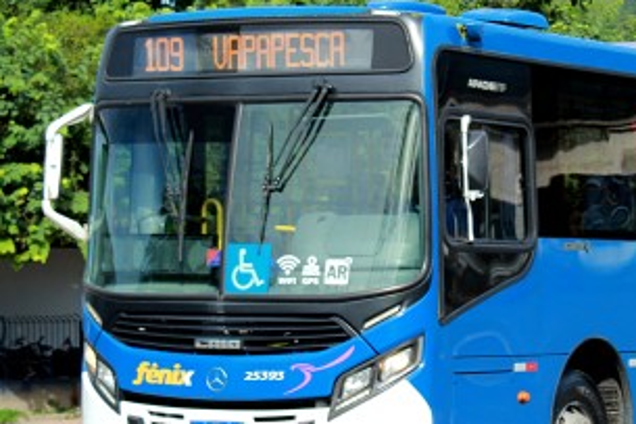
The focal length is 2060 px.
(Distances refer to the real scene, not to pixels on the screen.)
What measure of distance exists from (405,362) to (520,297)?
1234mm

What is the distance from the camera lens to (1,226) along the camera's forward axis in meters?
27.0

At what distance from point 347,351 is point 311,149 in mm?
1307

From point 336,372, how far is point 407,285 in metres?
0.69

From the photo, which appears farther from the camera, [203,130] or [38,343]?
[38,343]

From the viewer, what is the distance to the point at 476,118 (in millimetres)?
13376

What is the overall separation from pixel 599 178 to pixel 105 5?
1684 centimetres

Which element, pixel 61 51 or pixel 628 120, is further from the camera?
pixel 61 51

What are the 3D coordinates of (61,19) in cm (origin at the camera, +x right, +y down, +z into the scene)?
(-358, -268, 2908)

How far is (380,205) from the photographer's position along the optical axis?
41.9 feet

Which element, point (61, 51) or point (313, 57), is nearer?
point (313, 57)

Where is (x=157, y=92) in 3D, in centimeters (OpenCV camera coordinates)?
(-105, -78, 1355)

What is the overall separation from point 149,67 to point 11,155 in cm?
1422

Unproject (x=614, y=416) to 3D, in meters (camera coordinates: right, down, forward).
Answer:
(2.14, 1.48, 14.76)

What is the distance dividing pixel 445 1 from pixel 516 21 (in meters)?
20.1

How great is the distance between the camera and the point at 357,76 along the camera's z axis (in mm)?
13036

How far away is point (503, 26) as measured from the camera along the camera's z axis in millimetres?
14339

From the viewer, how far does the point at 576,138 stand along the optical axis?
14.4 metres

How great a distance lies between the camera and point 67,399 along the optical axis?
97.6 ft

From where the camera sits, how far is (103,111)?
13887 millimetres

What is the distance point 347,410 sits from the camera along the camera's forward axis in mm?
12591
